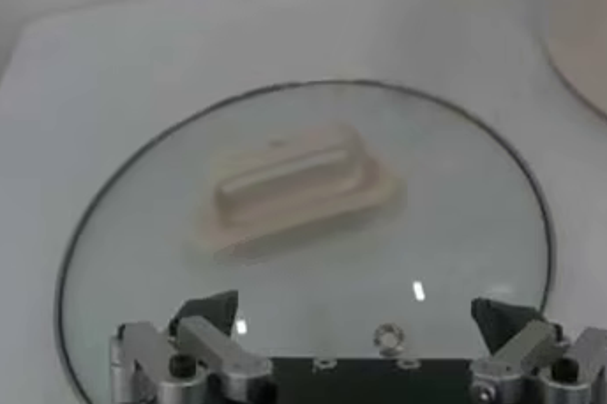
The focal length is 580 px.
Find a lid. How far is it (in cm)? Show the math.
Location: (332, 198)
Edge pixels: (61, 272), (539, 195)
Size in the image = sqrt((539 - 61)^2 + (272 - 195)^2) = 484 px
Real size ≈ 28.6 cm
Distance = focal length * real size / size in the image = 580 * 28.6 / 484 = 34.3 cm
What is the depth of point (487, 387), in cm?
14.4
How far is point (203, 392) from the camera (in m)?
0.143
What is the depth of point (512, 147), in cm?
36.9
